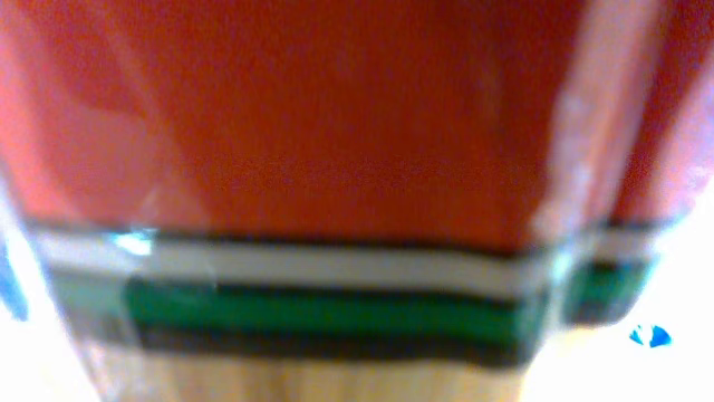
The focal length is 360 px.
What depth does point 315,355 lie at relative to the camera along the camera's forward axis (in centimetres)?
13.4
